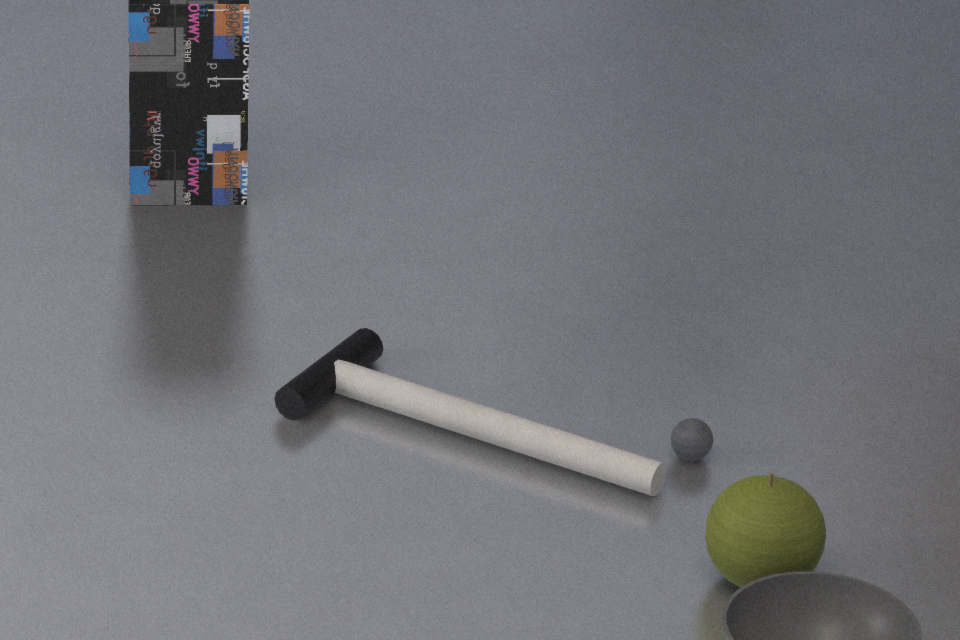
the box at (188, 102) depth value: 2.62 m
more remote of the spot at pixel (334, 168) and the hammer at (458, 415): the spot at pixel (334, 168)
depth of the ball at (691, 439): 2.31 m
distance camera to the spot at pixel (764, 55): 2.99 m
